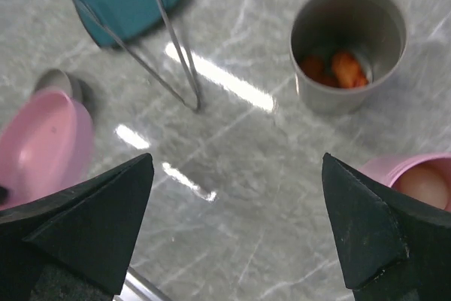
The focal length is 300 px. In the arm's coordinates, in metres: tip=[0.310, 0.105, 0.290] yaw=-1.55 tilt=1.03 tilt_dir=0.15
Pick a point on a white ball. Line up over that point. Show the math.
White ball: pixel (422, 183)
Spot straight below the gripper: (286, 165)
Error right in the image ≈ 0.162 m
Error up in the image ≈ -0.021 m
Image right, in the arm's axes = (cos(yaw), sin(yaw)) = (cos(-1.55), sin(-1.55)) = (0.021, -1.000)
Image up, in the arm's axes = (-sin(yaw), cos(yaw)) = (1.000, 0.021)
Move = error right · image right + error up · image up = 0.162 · (0.021, -1.000) + (-0.021) · (1.000, 0.021) = (-0.018, -0.162) m
Goal = tip + move = (0.310, 0.105) + (-0.018, -0.162) = (0.292, -0.057) m
Length of the move = √((-0.018)² + (-0.162)²) = 0.163 m
Lined up before moving (within 0.02 m)? 0.163 ≥ 0.02, so no
